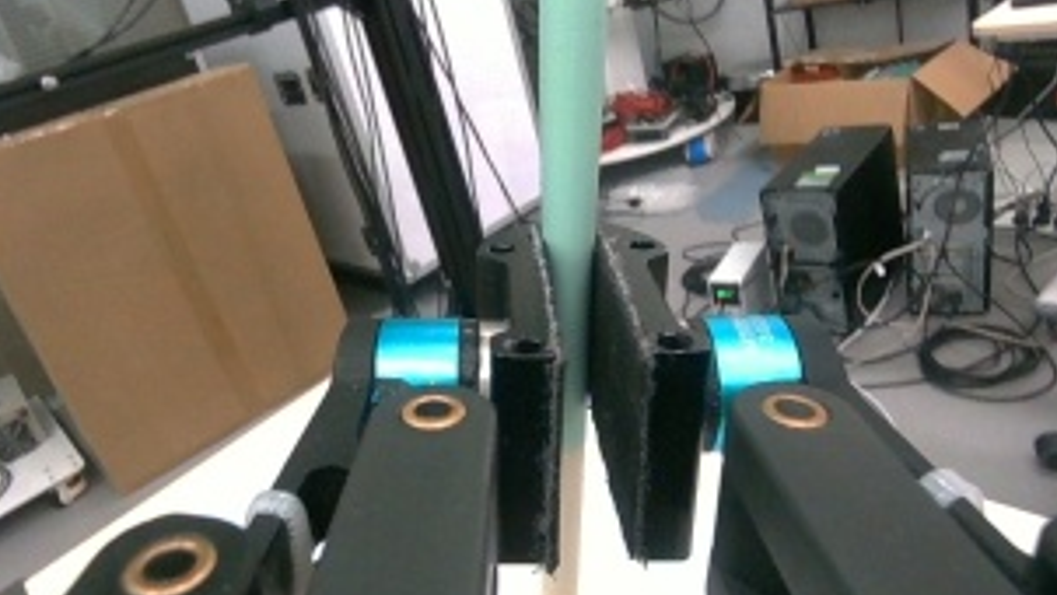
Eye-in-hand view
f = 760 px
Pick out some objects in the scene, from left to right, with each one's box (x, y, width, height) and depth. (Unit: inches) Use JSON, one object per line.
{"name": "open cardboard box", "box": [760, 42, 252, 105], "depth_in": 89.5}
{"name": "black computer tower", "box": [760, 126, 143, 206], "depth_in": 61.8}
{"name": "brown cardboard panel", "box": [760, 74, 150, 73], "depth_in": 101.8}
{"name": "brown cardboard panel", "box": [794, 42, 154, 28], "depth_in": 102.8}
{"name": "black computer tower", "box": [906, 122, 88, 193], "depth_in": 60.7}
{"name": "brown cardboard panel", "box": [914, 42, 101, 77], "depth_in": 90.5}

